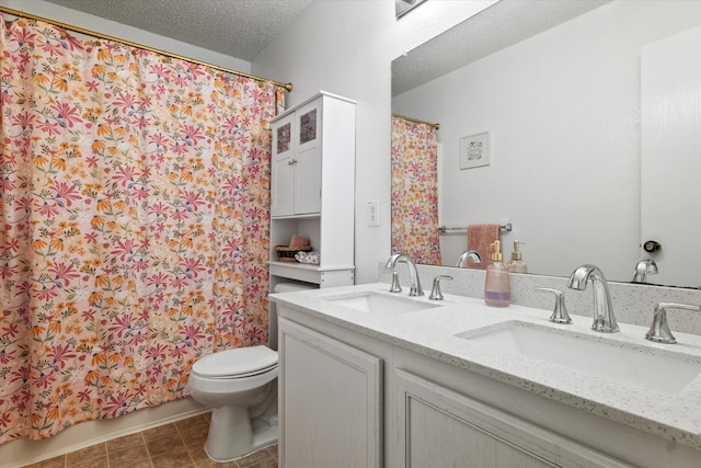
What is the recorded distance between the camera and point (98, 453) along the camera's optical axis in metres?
1.77

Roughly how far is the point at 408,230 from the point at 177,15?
212 centimetres

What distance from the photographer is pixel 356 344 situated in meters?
1.00

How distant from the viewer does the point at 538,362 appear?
0.67 m

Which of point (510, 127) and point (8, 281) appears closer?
point (510, 127)

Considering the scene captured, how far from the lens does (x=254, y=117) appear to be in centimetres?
232

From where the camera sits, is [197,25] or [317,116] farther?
[197,25]

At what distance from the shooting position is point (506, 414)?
2.08 feet

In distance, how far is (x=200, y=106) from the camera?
83.9 inches

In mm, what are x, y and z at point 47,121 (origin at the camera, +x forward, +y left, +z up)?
(1712, 1464, 546)

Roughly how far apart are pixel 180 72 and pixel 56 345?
5.19ft

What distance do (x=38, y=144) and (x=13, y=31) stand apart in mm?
532

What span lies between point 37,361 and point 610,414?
87.2 inches

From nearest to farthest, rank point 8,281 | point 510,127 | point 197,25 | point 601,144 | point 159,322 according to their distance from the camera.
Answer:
point 601,144, point 510,127, point 8,281, point 159,322, point 197,25

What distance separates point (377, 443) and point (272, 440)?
1186 millimetres

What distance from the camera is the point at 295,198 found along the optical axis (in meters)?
2.03

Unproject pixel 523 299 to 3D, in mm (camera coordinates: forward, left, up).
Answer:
(1161, -566, -216)

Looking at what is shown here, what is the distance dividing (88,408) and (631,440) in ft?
7.42

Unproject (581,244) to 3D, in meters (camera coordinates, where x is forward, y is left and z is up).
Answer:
(1.04, -0.68, -0.03)

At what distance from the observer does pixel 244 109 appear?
228cm

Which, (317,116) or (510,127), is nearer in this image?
(510,127)

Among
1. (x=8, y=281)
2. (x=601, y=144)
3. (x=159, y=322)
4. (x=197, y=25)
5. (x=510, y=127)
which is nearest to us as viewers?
(x=601, y=144)

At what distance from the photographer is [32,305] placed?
1.67m
